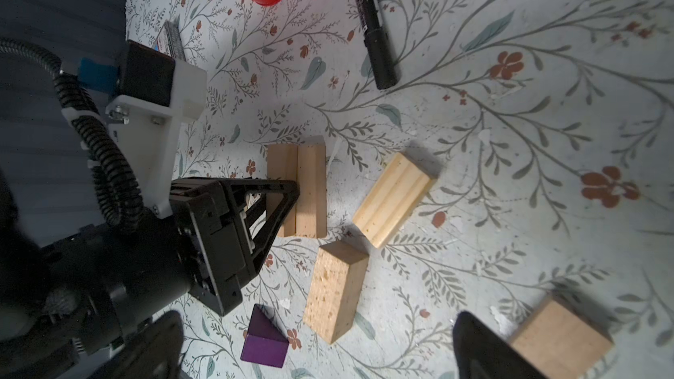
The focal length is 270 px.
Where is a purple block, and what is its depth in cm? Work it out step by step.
Position in the image: (266, 337)
Endpoints: (247, 331), (289, 342)
Size in pixels = √((289 - 247)² + (342 - 331)²) = 43 px
Real size ≈ 4.1 cm
Depth = focal length × real size / size in pixels = 270 × 4.1 / 43 = 25.7 cm
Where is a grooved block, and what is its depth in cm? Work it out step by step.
Position in the image: (391, 199)
Endpoints: (364, 235), (417, 165)
Size in pixels = √((417 - 364)² + (235 - 165)²) = 88 px
Real size ≈ 5.9 cm
Depth = focal length × real size / size in pixels = 270 × 5.9 / 88 = 18.1 cm
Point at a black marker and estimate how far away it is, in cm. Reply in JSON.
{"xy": [373, 19], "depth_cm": 19.7}
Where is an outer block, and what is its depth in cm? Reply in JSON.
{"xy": [559, 341], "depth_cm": 13.0}
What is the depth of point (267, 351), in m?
0.260
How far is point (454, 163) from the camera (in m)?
0.173
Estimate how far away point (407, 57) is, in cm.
19.5
